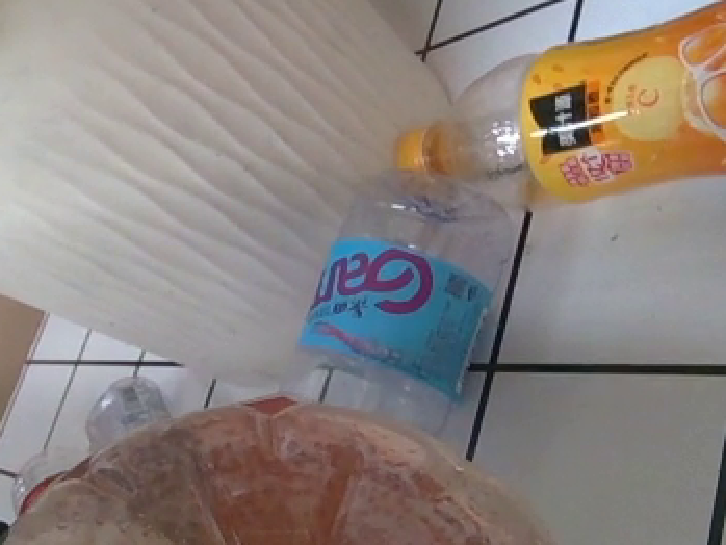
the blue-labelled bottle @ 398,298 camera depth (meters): 0.32
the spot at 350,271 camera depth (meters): 0.34
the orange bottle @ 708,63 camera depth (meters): 0.28
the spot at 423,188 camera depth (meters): 0.35
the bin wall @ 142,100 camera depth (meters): 0.31
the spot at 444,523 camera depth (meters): 0.08
